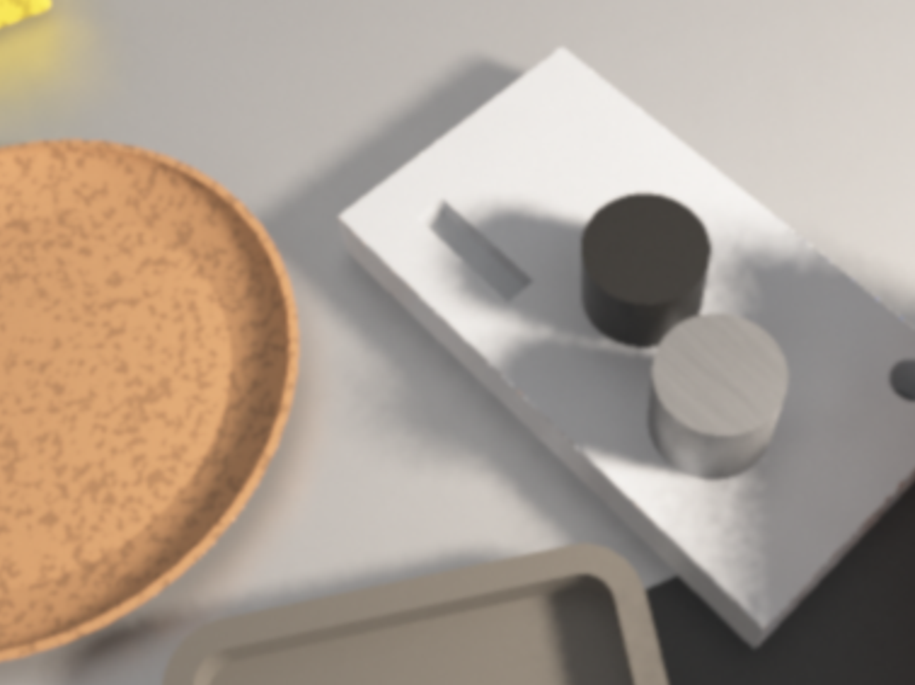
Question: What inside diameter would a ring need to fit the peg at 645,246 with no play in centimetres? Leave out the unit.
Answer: 3

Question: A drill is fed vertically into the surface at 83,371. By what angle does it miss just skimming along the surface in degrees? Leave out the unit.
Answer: 90

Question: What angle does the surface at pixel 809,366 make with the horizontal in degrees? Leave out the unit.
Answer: 0

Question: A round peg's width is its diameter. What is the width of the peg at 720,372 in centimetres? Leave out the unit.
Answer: 3

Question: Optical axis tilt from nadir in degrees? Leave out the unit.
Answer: 27

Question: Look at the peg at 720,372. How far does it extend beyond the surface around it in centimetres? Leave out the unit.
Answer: 3

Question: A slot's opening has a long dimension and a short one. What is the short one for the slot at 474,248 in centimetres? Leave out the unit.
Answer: 1

